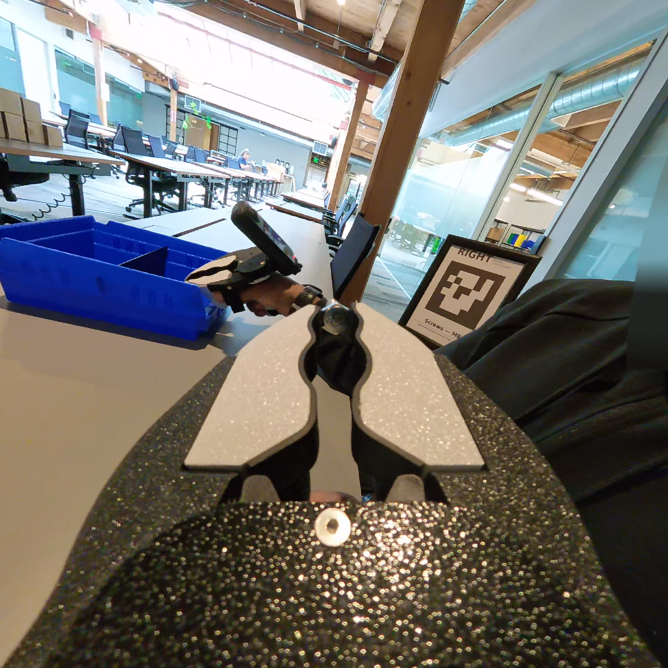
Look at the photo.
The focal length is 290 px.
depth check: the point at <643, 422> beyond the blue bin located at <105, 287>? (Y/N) N
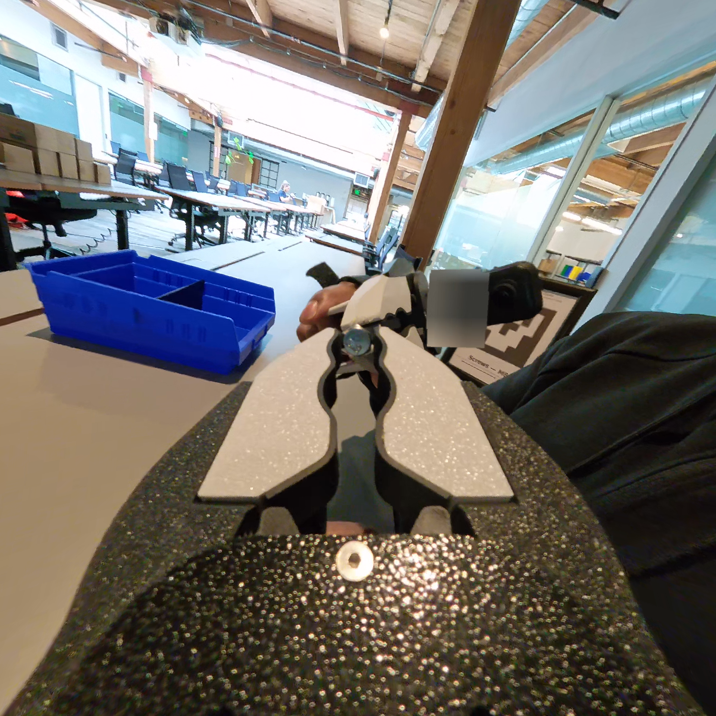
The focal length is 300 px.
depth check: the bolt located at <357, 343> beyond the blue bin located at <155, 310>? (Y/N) N
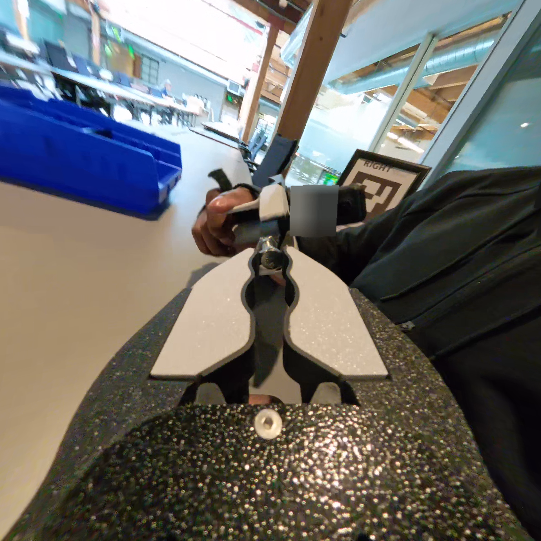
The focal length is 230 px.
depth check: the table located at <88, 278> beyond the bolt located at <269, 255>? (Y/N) Y
